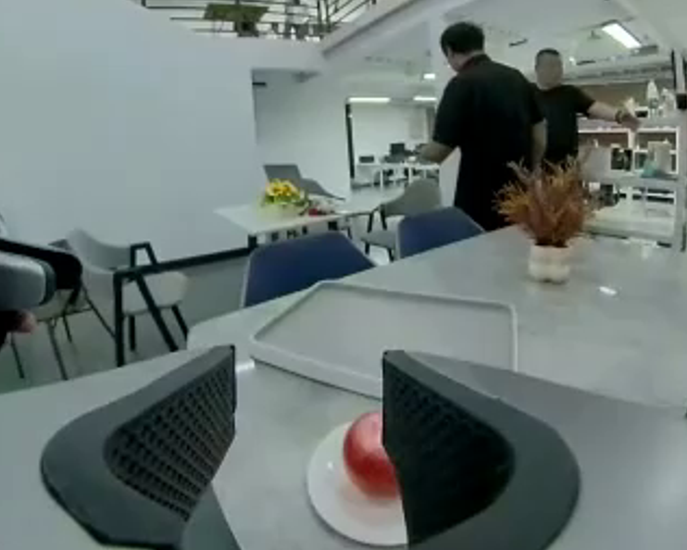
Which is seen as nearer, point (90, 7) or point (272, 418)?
point (272, 418)

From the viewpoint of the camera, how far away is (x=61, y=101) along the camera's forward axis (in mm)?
1896

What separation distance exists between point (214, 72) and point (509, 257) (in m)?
3.075

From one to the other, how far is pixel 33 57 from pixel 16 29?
0.316 metres

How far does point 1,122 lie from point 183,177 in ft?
5.636

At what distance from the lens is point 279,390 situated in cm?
45.3

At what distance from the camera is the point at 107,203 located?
2414 millimetres

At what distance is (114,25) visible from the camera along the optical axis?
1.916 metres

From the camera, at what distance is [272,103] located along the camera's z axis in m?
5.044

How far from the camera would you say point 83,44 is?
182.8 centimetres

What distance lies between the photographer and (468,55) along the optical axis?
1.261 metres

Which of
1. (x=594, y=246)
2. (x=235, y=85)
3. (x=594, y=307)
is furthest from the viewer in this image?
(x=235, y=85)

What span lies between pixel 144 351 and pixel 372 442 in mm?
1846

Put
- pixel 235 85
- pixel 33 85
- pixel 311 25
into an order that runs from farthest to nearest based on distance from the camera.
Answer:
pixel 311 25, pixel 235 85, pixel 33 85

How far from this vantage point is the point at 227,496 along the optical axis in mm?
299

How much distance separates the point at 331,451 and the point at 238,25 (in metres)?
5.468

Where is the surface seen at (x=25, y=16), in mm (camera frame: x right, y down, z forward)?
(-2646, -2005, 1415)

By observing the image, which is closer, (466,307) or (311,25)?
(466,307)

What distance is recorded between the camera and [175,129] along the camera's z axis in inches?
101.16

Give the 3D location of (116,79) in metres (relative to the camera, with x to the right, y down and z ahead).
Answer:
(-1.978, -1.628, 2.107)

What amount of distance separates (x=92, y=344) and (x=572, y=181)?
2.353 metres

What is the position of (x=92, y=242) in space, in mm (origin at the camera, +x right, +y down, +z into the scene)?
(-1233, -108, 1358)

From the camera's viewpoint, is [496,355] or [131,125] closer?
[496,355]
